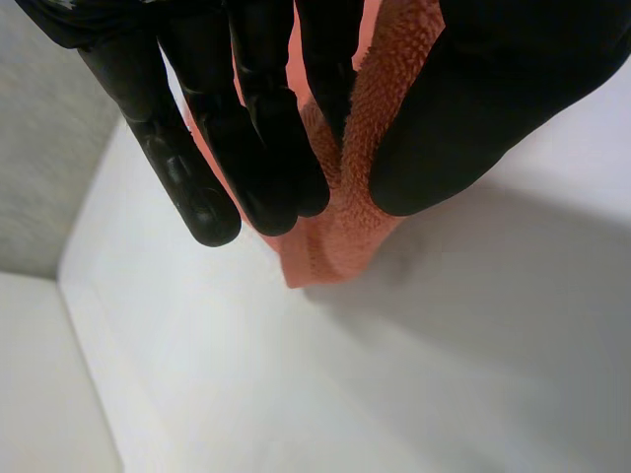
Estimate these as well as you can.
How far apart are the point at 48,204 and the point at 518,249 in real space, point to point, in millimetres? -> Roughly 651 millimetres in a straight line.
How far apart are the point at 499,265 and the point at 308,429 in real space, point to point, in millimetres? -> Roughly 129 millimetres in a straight line.
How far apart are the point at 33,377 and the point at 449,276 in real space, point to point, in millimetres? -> Roughly 428 millimetres in a straight line.
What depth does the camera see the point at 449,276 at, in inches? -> It's about 6.6 inches away.
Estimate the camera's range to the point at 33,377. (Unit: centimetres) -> Approximately 38.8 centimetres.
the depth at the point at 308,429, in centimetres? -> Roughly 20.4 centimetres.
